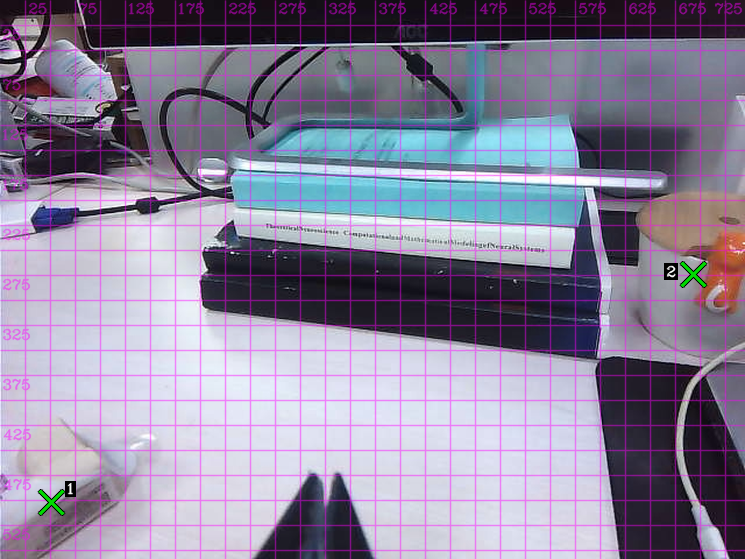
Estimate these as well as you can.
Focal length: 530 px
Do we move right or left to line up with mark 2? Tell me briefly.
Right, no doubt.
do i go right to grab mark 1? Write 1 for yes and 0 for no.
0
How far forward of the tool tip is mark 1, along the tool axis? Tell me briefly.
That'd be 85 mm.
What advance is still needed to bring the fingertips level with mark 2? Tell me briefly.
Roughly 206 mm ahead of the tips.
